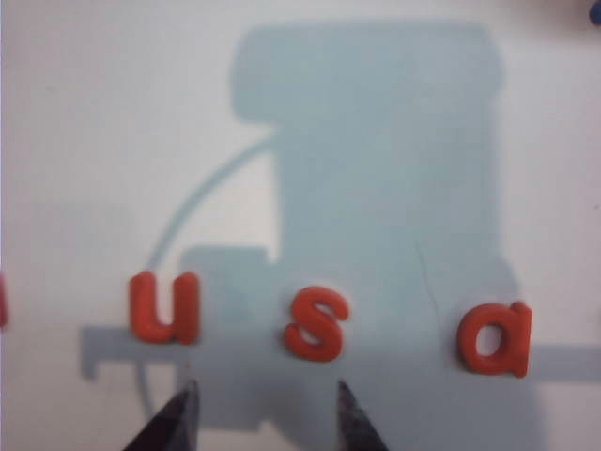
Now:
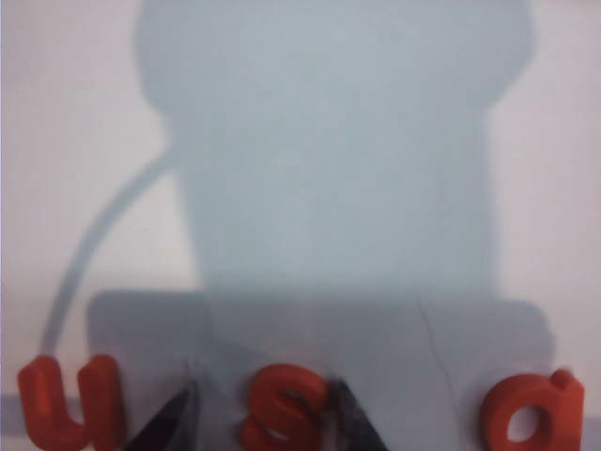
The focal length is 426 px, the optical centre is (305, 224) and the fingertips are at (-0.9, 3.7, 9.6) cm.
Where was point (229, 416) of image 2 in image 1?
[277, 323]
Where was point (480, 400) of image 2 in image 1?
[458, 321]
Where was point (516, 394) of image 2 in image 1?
[483, 314]
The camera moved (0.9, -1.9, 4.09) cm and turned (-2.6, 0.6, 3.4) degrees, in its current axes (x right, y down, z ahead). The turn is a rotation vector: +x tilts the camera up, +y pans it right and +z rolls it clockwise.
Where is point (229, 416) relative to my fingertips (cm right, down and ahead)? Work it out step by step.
Same point in image 1: (277, 323)
Lens distortion: small
Corrected for the turn = (277, 323) rotated by (2.6, -0.6, -3.4) degrees = (278, 304)
Parallax in y = 304 - 416 = -112 px
Pixels from centre = 304 - 224 = 80 px
Depth = (focal length * move down - pixels from centre * move ahead) / parallax = (426 * (-1.9) - 80 * 4.09) / (-112) = (-809.4 - 327.2) / (-112) = -1136.6 / (-112) = 10.1 cm
Right of the camera = (x - centre x) * depth / focal length = (229 - 305) * 10.1 / 426 = -1.8 cm
Down from the camera = (y - centre y) * depth / focal length = (416 - 224) * 10.1 / 426 = 4.6 cm
From the fingertips = (right, down, depth) - fingertips = (-1.8, 4.6, 10.1) - (-0.9, 3.7, 9.6) = (-0.9, 0.9, 0.5) cm
Would the fingertips close on that exact spot? maybe
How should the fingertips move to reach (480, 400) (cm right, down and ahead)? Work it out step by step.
Same point in image 1: (458, 321)
Lens distortion: small
Corrected for the turn = (458, 321) rotated by (2.6, -0.6, -3.4) degrees = (457, 292)
Parallax in y = 292 - 400 = -108 px
Pixels from centre = 292 - 224 = 68 px
Depth = (focal length * move down - pixels from centre * move ahead) / parallax = (426 * (-1.9) - 68 * 4.09) / (-108) = (-809.4 - 278.12) / (-108) = -1087.52 / (-108) = 10.1 cm
Right of the camera = (x - centre x) * depth / focal length = (480 - 305) * 10.1 / 426 = 4.1 cm
Down from the camera = (y - centre y) * depth / focal length = (400 - 224) * 10.1 / 426 = 4.2 cm
From the fingertips = (right, down, depth) - fingertips = (4.1, 4.2, 10.1) - (-0.9, 3.7, 9.6) = (5.0, 0.5, 0.5) cm
Would the fingertips close on that exact spot? maybe
